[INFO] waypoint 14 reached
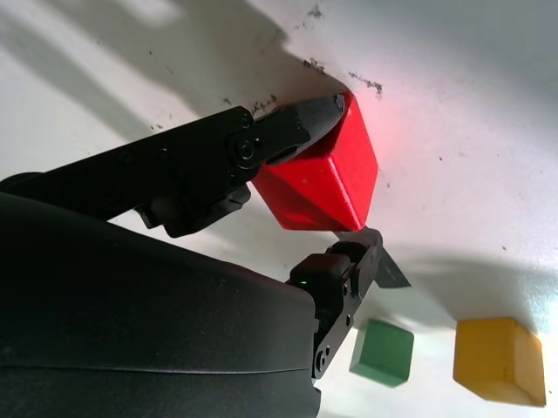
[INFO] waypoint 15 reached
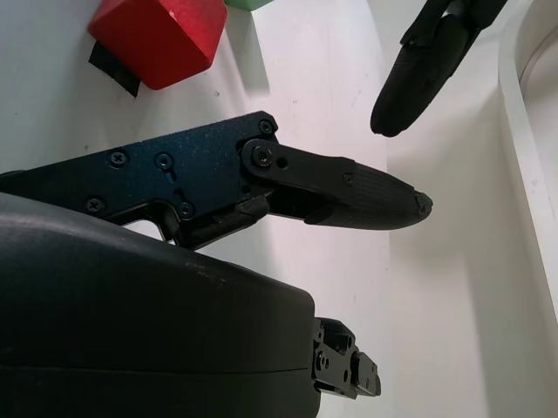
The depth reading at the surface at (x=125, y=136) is 178 millimeters.
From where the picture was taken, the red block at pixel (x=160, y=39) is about 165 millimeters away.
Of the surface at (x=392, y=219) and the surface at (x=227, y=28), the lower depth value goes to the surface at (x=392, y=219).
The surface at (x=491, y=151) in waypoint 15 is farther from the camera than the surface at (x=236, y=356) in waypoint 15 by 499 millimeters.
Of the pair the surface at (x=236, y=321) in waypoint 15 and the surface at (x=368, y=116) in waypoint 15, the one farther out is the surface at (x=368, y=116) in waypoint 15.
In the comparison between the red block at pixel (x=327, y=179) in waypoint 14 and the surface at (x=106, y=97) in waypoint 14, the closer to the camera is the red block at pixel (x=327, y=179) in waypoint 14.
